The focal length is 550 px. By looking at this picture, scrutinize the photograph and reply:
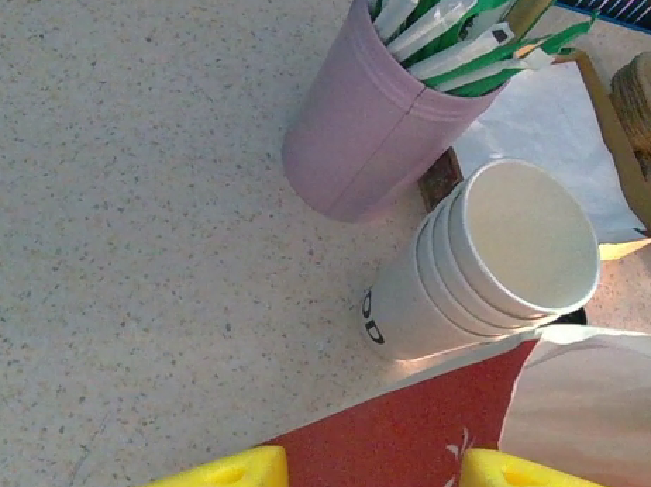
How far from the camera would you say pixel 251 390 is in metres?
0.352

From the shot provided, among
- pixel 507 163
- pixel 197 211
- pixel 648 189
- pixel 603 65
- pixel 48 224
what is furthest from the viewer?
pixel 603 65

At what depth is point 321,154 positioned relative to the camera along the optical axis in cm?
38.2

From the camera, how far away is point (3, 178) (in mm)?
357

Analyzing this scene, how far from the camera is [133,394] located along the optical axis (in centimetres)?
32.8

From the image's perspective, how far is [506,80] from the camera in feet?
1.003

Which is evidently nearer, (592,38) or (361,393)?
(361,393)

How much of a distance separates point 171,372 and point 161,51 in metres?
0.249

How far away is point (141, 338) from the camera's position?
0.343 m

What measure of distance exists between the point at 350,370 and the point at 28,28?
0.329m

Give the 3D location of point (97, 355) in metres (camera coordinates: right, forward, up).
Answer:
(-0.135, 0.331, -0.067)

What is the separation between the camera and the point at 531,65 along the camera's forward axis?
0.254m

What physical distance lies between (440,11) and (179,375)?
25.2 cm

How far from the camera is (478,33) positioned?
271 mm

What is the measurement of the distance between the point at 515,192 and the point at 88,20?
0.336 m

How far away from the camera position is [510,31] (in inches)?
9.77

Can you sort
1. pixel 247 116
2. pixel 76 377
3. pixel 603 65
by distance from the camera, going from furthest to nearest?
pixel 603 65, pixel 247 116, pixel 76 377

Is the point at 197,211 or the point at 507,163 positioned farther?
the point at 197,211

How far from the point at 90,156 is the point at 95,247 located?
6.6cm

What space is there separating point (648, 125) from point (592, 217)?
0.429 feet

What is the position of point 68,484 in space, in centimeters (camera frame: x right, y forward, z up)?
(-13.9, 29.8, -13.1)

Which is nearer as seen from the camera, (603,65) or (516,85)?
(516,85)

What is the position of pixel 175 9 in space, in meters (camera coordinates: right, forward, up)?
(-0.120, 0.460, 0.188)
